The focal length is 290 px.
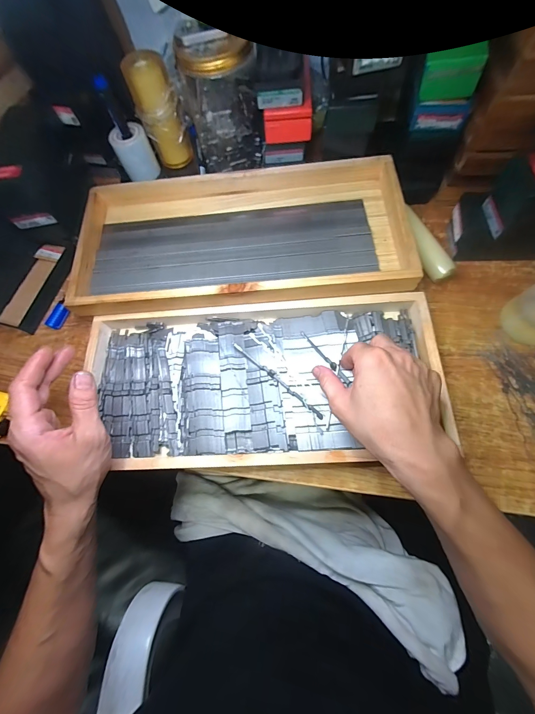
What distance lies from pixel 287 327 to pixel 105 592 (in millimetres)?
679

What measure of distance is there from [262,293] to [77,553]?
0.332 metres

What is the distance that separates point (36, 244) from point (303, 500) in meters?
0.610

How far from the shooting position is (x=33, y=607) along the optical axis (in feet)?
0.913

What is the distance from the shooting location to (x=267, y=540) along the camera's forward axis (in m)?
0.465

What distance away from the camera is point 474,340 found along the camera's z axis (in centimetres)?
37.1

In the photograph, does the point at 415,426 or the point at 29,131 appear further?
the point at 29,131

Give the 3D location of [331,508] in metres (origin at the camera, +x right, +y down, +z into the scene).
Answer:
(0.111, 0.264, 0.510)

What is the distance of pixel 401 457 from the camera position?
23.5 cm

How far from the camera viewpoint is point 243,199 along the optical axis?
0.434 meters

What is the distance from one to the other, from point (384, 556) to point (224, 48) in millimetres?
674

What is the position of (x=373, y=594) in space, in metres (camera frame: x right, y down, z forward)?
(0.144, 0.321, 0.397)

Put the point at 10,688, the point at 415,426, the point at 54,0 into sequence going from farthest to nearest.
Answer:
the point at 54,0, the point at 10,688, the point at 415,426

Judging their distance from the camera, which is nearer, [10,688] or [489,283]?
[10,688]

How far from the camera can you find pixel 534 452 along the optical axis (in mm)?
322

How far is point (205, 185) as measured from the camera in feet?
1.393

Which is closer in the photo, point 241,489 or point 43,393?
point 43,393

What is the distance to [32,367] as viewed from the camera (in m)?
0.274

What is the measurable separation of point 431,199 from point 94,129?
53.2 cm

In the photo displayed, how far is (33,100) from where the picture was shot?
40.9cm

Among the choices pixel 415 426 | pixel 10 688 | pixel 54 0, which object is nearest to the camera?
pixel 415 426

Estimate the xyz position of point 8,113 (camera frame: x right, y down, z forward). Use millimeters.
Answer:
(-358, -336, 405)

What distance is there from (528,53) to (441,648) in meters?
0.632
